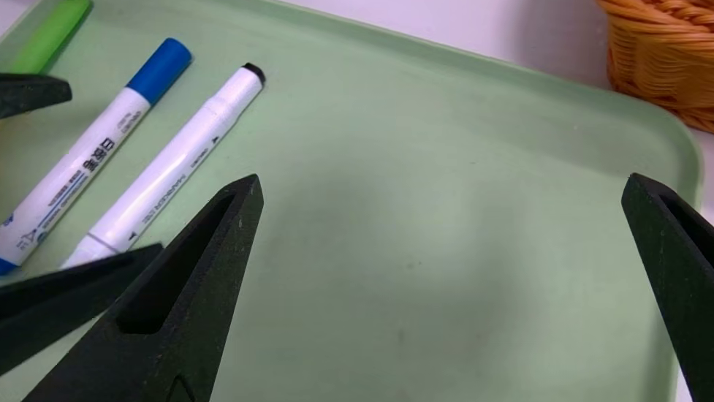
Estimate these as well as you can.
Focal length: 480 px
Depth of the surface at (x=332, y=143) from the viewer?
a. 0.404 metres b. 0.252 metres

b

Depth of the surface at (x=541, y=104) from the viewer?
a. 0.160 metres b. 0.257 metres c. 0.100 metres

b

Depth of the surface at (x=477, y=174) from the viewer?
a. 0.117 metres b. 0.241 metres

b

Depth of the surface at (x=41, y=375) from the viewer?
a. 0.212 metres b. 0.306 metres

a

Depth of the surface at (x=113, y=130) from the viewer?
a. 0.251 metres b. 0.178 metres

a

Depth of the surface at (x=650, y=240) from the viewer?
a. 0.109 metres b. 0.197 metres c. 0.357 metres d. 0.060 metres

a

